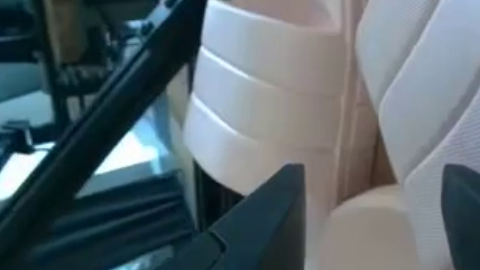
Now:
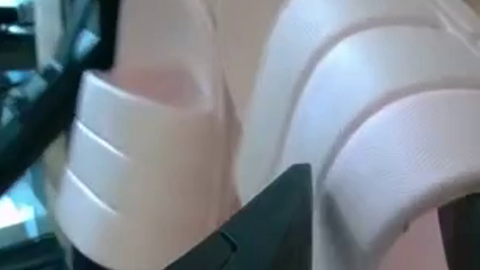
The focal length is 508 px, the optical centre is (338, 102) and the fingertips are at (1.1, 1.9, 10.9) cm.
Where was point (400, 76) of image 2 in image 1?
out of view
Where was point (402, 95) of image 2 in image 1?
out of view
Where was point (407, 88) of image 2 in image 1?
out of view
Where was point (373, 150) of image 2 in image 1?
out of view
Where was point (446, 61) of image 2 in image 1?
out of view
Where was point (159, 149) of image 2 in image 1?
[285, 70]
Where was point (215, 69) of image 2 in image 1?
out of view
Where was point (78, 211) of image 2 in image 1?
[204, 134]
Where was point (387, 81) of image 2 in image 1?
out of view
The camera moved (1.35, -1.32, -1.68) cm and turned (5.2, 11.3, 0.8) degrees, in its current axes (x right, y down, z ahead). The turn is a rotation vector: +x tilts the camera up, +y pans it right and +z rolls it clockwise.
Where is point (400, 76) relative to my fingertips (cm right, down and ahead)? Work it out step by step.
In image 1: out of view, so can't triangulate
Depth by eye ≈ 11.2 cm
Right of the camera = (x − centre x) × depth ÷ focal length = (400 − 338) × 11.2 ÷ 508 = 1.4 cm
Down from the camera = (y − centre y) × depth ÷ focal length = (76 − 102) × 11.2 ÷ 508 = -0.6 cm
Offset = (right, down, depth) − fingertips = (1.4, -0.6, 11.2) − (1.1, 1.9, 10.9) = (0.3, -2.5, 0.3) cm
Would the fingertips close on that exact spot? no
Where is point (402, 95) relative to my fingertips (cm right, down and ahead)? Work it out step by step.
In image 1: out of view, so can't triangulate
Depth by eye ≈ 10.7 cm
Right of the camera = (x − centre x) × depth ÷ focal length = (402 − 338) × 10.7 ÷ 508 = 1.3 cm
Down from the camera = (y − centre y) × depth ÷ focal length = (95 − 102) × 10.7 ÷ 508 = -0.1 cm
Offset = (right, down, depth) − fingertips = (1.3, -0.1, 10.7) − (1.1, 1.9, 10.9) = (0.2, -2.0, -0.2) cm
Would the fingertips close on that exact spot? no
